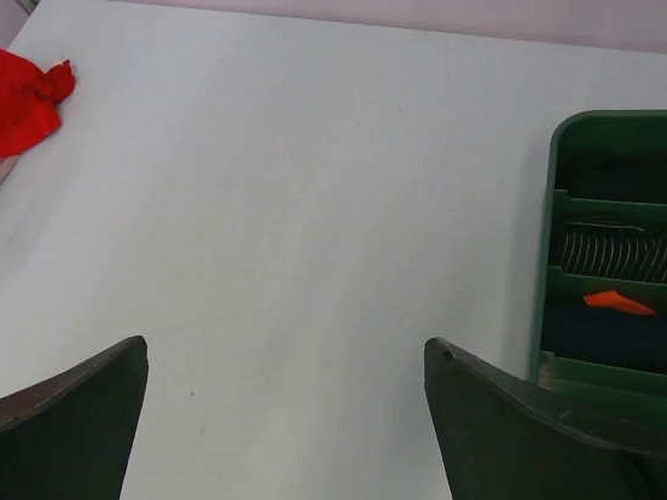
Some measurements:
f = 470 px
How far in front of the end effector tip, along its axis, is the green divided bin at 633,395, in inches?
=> 2.2 inches.
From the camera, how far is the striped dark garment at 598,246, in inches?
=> 13.1 inches.
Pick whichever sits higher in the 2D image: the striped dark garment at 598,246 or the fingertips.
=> The striped dark garment at 598,246.
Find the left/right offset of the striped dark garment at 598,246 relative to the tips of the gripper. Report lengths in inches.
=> 8.7 inches right.
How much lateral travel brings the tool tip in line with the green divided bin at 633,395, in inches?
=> 8.7 inches right.
